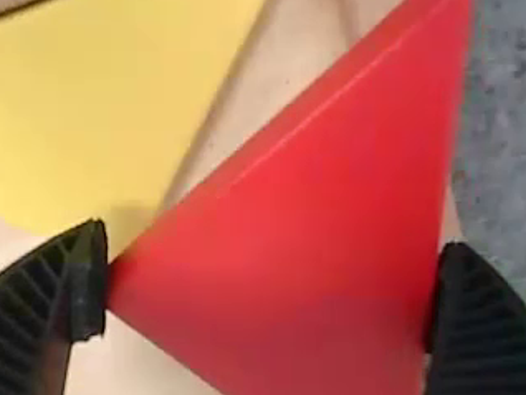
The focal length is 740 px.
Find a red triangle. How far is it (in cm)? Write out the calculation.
Pixel: (283, 280)
Edges: (181, 203), (437, 238)
Span in pixels = sqrt((437 - 181)^2 + (238 - 203)^2) = 258 px
Actual span: about 3.7 cm
Distance = focal length * actual span / span in pixels = 740 * 3.7 / 258 = 10.6 cm
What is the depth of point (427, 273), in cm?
10.9
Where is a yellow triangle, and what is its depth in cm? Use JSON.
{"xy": [55, 114], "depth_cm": 12.5}
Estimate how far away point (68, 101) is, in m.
0.124
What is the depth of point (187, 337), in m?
0.119
